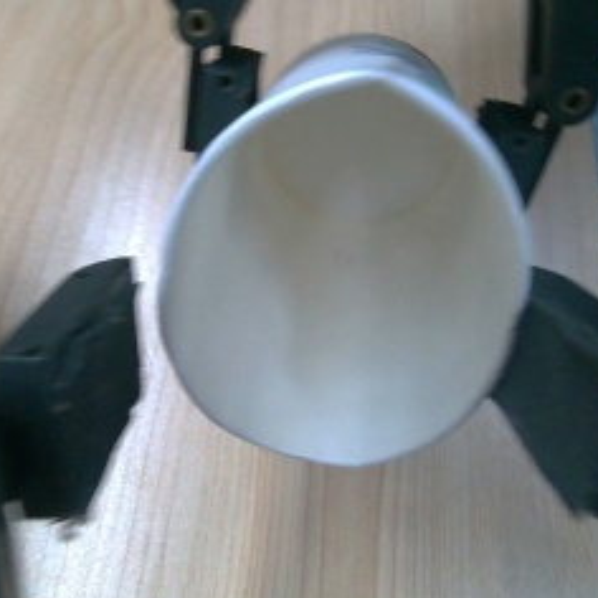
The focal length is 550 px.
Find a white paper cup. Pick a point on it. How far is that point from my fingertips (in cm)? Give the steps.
Where the fingertips would meet: at (303, 280), depth: about 10.8 cm
White paper cup: at (343, 285), depth: about 11.8 cm
Forward = object depth - fingertip depth = 11.8 - 10.8 = 1.0 cm
Right of the fingertips: about 0.9 cm
Down from the fingertips: about 0.1 cm
Distance = sqrt(forward^2 + right^2 + down^2) = sqrt(1.0^2 + 0.9^2 + 0.1^2) = 1.3 cm
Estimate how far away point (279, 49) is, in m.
0.260
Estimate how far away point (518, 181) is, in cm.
11.1
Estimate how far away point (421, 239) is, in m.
0.111
